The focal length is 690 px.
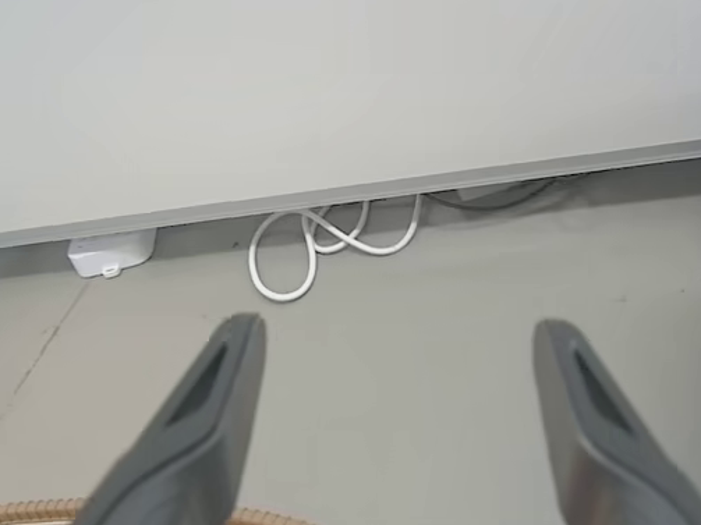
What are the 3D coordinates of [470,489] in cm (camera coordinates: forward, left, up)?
(50.7, -9.0, -17.4)

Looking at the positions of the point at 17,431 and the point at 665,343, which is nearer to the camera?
the point at 665,343

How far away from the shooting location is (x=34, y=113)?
70.2 centimetres

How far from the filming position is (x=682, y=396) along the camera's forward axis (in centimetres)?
52.0

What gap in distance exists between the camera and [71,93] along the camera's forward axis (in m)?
0.68

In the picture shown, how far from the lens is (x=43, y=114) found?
27.57 inches

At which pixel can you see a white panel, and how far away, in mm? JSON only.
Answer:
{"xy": [215, 17], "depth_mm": 612}

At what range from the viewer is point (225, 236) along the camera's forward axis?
2.756 ft

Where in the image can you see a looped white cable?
(319, 237)

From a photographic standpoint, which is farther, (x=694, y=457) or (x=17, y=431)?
(x=17, y=431)

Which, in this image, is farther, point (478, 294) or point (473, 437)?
point (478, 294)

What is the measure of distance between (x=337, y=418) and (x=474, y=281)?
198 millimetres

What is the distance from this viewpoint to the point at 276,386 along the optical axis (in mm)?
634

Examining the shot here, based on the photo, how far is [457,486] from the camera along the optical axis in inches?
20.13

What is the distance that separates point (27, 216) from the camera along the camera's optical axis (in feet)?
2.61

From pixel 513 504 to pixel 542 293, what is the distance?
22.5cm

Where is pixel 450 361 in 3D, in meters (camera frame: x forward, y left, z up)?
(0.606, -0.089, -0.089)

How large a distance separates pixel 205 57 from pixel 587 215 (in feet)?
1.34

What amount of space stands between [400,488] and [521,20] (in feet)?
1.31
